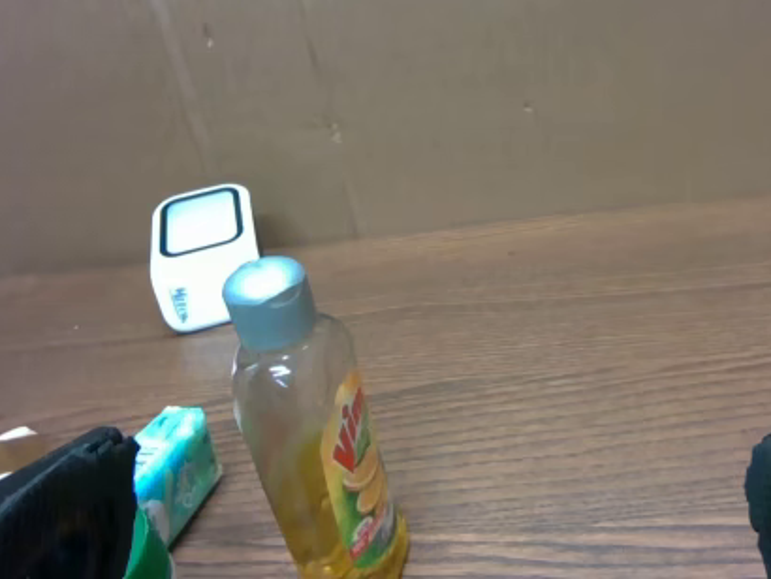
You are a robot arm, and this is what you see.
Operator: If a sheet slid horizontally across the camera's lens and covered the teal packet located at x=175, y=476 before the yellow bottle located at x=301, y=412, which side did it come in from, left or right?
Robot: left
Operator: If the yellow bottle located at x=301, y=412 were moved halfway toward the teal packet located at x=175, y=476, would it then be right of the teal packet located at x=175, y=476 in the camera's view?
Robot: yes
